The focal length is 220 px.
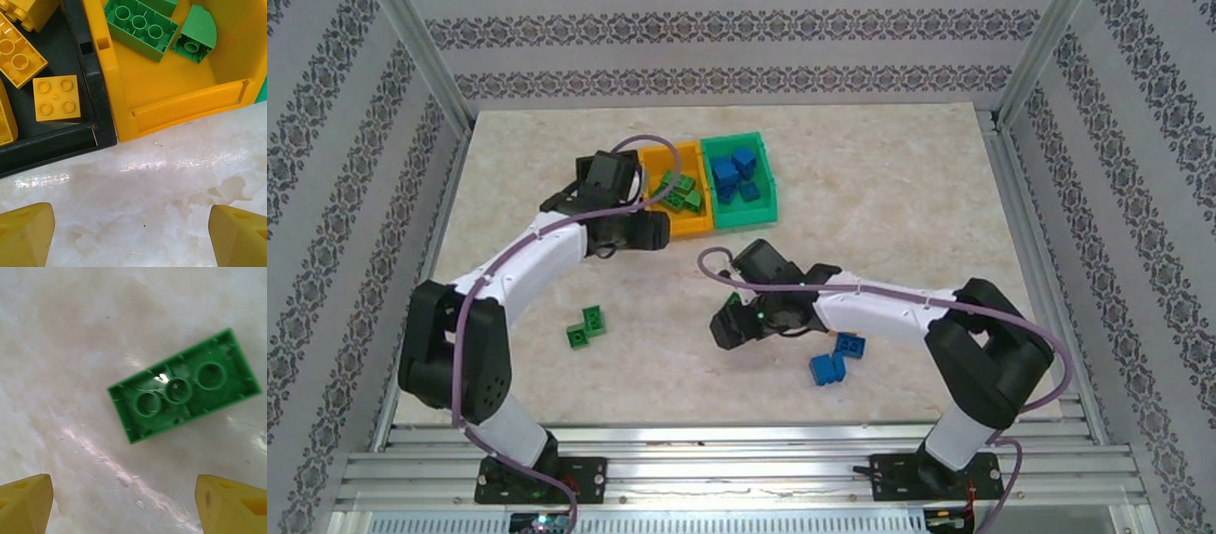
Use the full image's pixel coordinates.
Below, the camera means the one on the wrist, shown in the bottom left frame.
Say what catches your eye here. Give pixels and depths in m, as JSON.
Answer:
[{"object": "green brick", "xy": [184, 393], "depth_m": 0.109}]

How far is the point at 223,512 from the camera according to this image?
0.233 feet

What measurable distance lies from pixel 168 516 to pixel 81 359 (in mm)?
111

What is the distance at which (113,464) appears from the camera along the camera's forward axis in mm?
137

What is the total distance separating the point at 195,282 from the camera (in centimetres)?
12.1

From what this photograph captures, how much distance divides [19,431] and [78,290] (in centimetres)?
10.7

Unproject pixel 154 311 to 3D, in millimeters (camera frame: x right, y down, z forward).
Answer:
(12, -52, 127)

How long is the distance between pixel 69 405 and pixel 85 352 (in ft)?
0.119

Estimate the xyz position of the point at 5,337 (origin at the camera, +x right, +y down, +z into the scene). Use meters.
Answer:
(-0.095, -0.047, 0.157)

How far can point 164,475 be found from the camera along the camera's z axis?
129mm

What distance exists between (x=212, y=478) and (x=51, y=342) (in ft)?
0.416

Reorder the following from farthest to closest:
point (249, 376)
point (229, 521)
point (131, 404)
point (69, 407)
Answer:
point (69, 407) → point (131, 404) → point (249, 376) → point (229, 521)

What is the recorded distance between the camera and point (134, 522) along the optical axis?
134mm

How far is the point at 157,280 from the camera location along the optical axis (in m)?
0.126

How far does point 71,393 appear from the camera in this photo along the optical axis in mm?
143

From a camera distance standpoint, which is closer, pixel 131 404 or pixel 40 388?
pixel 131 404

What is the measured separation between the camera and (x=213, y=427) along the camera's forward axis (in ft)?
0.396

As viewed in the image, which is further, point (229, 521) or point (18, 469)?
point (18, 469)
